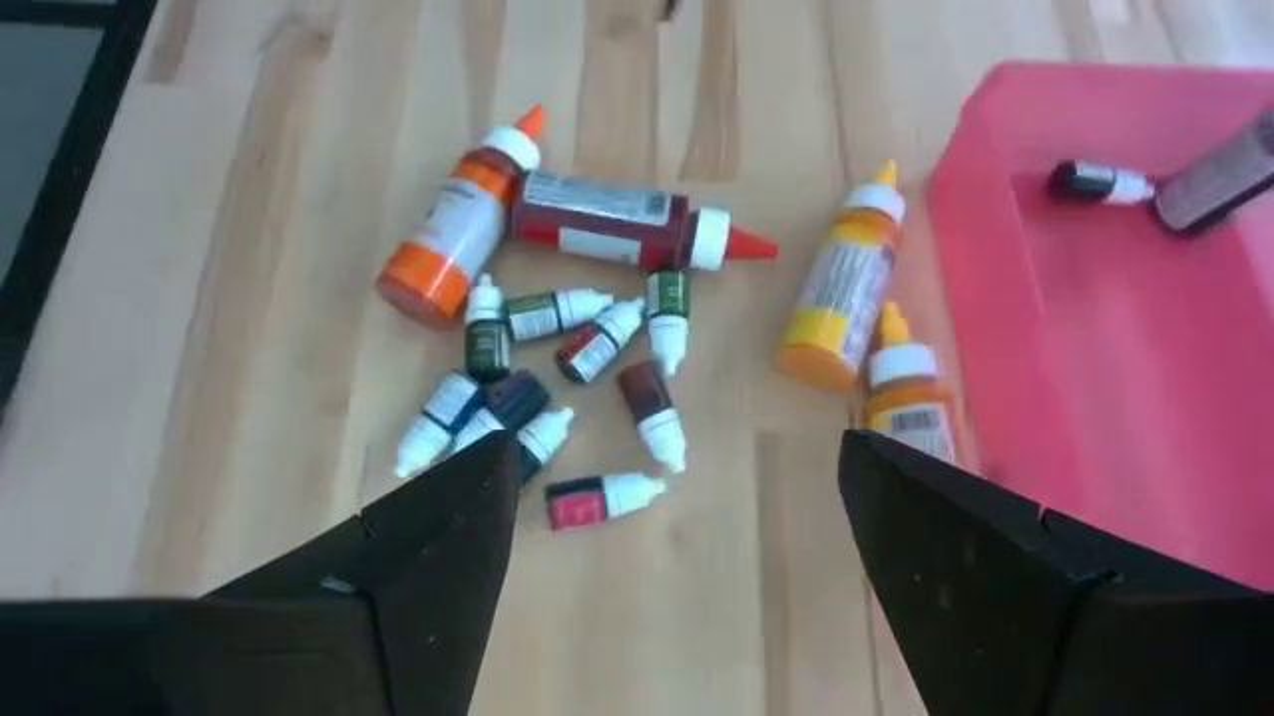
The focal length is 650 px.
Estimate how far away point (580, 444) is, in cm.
27.9
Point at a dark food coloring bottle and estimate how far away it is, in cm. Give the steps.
Position in the image: (594, 345)
Edge pixels: (564, 375), (640, 299)
Size in pixels = √((640 - 564)² + (375 - 299)²) = 107 px
True size ≈ 4.9 cm
Depth = focal length × true size / size in pixels = 650 × 4.9 / 107 = 29.8 cm
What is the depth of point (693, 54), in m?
0.36
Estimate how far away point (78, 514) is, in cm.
25.6
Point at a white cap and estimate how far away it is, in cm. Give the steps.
Position in the image: (506, 140)
Edge pixels: (490, 131), (540, 160)
Size in pixels = √((540 - 490)² + (160 - 131)²) = 58 px
True size ≈ 2.6 cm
Depth = focal length × true size / size in pixels = 650 × 2.6 / 58 = 29.1 cm
